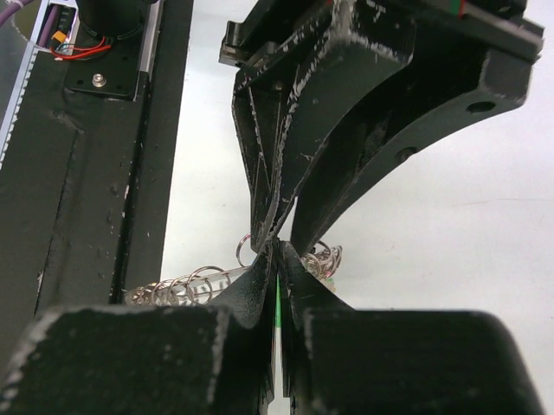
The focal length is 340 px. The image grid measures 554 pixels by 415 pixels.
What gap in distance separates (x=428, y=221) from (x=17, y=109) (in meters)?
0.47

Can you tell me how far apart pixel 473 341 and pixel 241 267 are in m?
0.32

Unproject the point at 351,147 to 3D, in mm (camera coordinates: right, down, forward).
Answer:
(29, -26, 139)

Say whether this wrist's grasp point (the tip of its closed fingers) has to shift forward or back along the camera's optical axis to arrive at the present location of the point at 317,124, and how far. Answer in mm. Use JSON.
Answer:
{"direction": "back", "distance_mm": 33}

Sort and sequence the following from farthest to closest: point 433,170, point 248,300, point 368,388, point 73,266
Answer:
point 433,170
point 73,266
point 248,300
point 368,388

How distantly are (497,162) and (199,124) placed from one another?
41.1cm

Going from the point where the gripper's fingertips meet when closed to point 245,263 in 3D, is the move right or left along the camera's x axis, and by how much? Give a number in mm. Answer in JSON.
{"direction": "left", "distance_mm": 36}

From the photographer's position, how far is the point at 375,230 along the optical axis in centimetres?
39.8

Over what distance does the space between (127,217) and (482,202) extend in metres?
0.44

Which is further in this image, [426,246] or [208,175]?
[426,246]

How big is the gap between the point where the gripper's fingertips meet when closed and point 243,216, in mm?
220

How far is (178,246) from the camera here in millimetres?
342

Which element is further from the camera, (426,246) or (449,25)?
(426,246)

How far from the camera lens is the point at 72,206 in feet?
1.07

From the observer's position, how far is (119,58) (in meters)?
0.38

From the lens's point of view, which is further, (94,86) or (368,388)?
(94,86)

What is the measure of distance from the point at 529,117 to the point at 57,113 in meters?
0.64

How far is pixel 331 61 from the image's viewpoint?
0.299 feet

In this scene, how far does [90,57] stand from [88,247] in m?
0.22

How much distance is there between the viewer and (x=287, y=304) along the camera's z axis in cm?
8.1

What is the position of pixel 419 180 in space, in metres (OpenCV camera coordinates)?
(0.178, -0.038, 0.434)

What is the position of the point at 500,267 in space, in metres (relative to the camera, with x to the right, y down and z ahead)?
(0.277, 0.073, 0.422)

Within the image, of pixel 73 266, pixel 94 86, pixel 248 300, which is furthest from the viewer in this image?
pixel 94 86

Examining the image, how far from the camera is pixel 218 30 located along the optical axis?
0.43 metres

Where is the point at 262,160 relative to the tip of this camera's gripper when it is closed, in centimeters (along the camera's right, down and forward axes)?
(-0.7, -3.9, 0.3)

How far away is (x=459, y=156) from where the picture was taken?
0.46 meters

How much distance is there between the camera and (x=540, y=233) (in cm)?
45.4
